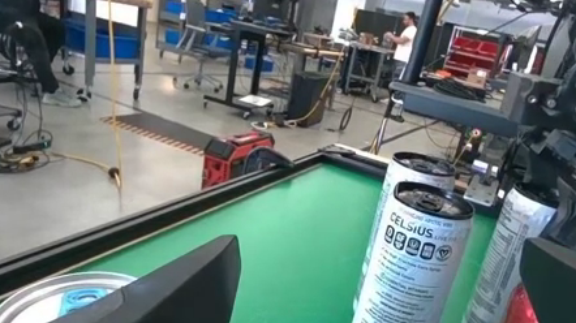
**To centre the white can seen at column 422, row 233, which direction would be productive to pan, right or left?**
Right.

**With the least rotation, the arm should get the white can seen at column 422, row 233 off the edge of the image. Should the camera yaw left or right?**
Left.

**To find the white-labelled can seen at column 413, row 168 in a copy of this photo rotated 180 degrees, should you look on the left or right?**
Left.

